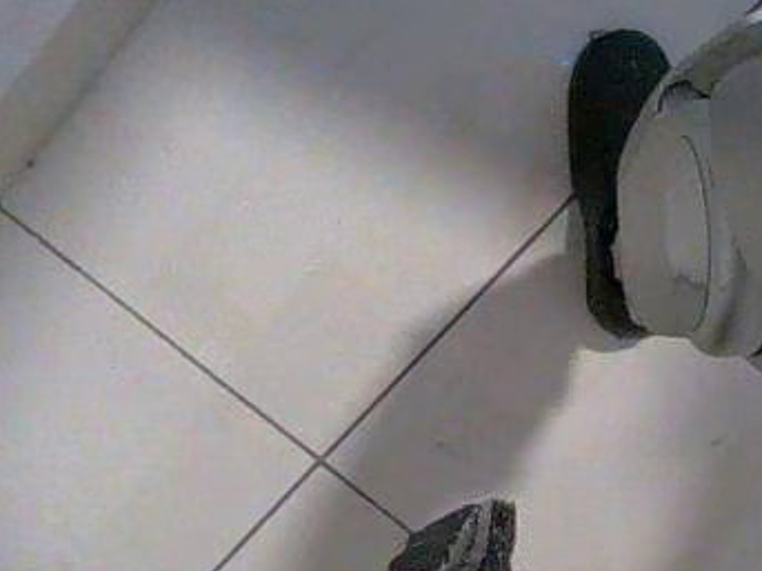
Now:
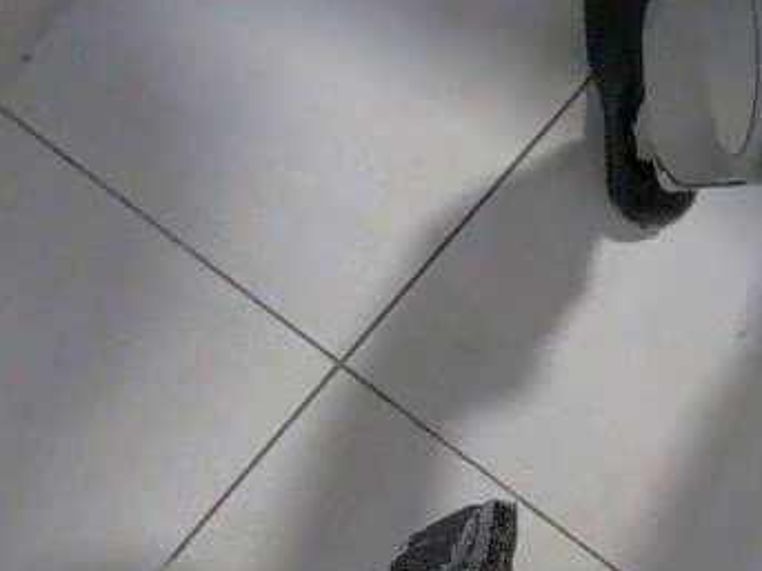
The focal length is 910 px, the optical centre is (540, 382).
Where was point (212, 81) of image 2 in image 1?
[207, 187]
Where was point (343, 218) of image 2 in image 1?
[328, 321]
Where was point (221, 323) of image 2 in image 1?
[204, 417]
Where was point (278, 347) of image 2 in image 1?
[260, 443]
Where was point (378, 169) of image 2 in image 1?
[365, 276]
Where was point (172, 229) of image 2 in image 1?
[161, 326]
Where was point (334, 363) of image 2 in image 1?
[314, 459]
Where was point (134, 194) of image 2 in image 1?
[126, 291]
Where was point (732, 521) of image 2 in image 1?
out of view
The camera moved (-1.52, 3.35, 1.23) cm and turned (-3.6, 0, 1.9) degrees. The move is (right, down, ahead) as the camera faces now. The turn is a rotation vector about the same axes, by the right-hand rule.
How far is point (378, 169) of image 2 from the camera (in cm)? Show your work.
Match in image 1: (365, 276)
Lens distortion: small
With the camera's turn undone = (365, 276) rotated by (3.6, 0, -1.9) degrees = (359, 223)
Shift in y = 223 - 169 = 54 px
Pixels from centre = 223 - 382 = -159 px
Depth = (focal length * move down - pixels from centre * move ahead) / shift = (910 * 3.35 - (-159) * 1.23) / 54 = (3048.5 - (-195.57)) / 54 = 3244.07 / 54 = 60.1 cm
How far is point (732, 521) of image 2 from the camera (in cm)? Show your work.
Match in image 1: out of view, so can't triangulate
Estimated depth: about 68.3 cm
